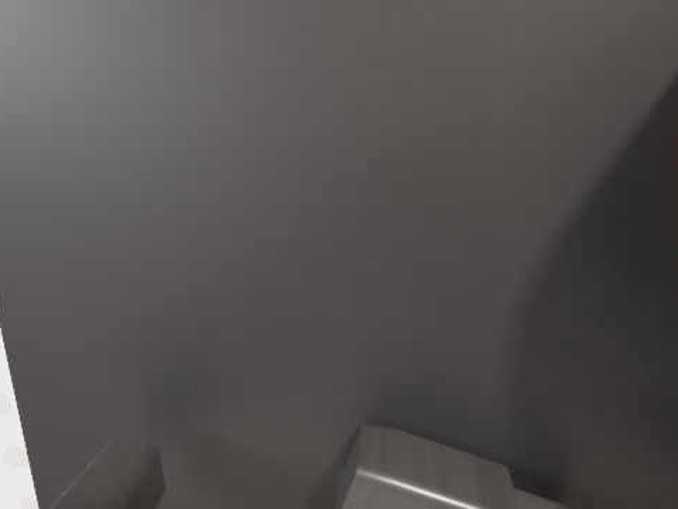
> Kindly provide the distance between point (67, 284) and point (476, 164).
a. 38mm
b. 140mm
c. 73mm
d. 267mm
c
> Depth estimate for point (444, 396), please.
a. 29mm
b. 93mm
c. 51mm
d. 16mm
b
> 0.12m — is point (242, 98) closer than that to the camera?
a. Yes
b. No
a
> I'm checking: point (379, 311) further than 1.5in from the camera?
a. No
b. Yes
b
